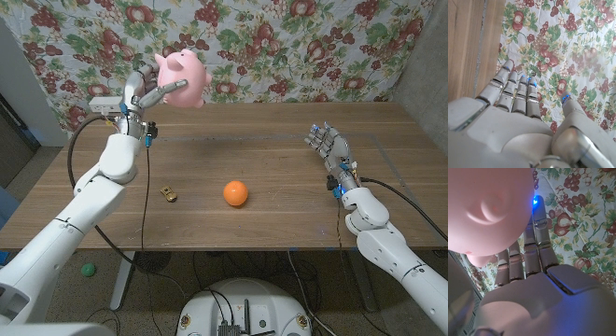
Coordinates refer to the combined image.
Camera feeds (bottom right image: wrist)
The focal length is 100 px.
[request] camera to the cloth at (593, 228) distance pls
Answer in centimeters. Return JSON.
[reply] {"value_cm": 48.7}
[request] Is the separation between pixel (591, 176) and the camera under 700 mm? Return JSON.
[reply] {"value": true}
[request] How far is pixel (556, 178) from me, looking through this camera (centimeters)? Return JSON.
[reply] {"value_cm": 46.0}
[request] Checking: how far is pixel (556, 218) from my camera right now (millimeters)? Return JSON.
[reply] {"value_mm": 490}
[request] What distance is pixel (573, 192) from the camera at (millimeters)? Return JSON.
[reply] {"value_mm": 464}
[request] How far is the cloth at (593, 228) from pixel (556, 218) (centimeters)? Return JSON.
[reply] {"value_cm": 14.8}
